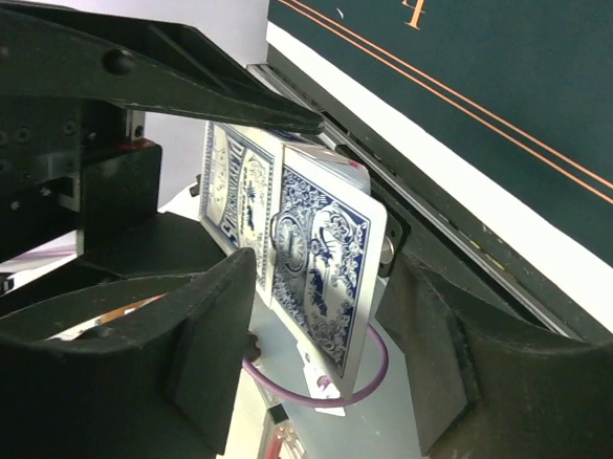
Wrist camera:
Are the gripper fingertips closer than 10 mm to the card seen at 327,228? No
